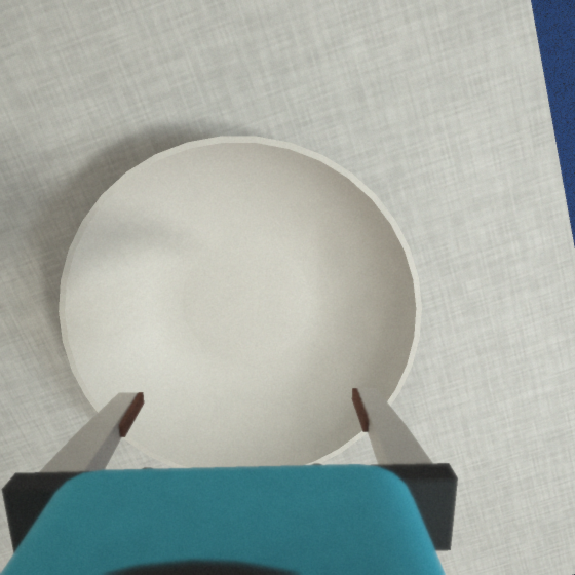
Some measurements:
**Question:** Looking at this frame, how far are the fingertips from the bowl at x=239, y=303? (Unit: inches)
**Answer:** Approximately 5.2 inches.

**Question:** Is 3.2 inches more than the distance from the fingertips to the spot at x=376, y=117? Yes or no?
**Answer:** No.

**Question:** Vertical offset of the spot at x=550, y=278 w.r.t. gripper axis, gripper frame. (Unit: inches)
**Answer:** Approximately 0.2 inches up.

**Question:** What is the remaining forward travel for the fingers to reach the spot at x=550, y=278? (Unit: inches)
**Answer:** Around 5.4 inches forward.

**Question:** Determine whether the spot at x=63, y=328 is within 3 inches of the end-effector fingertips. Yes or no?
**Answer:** No.

